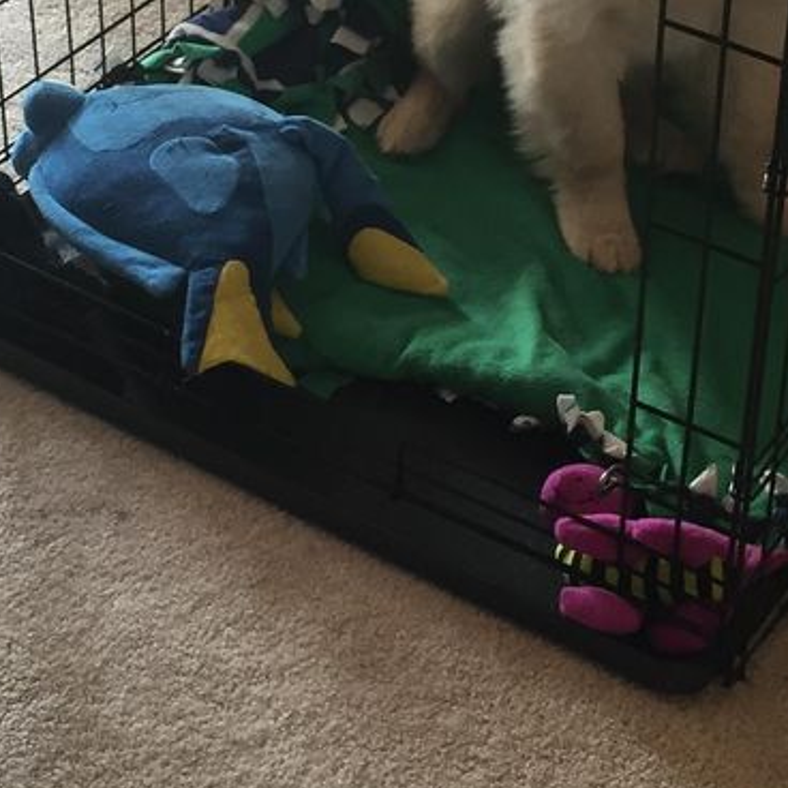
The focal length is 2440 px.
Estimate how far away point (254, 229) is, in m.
2.115
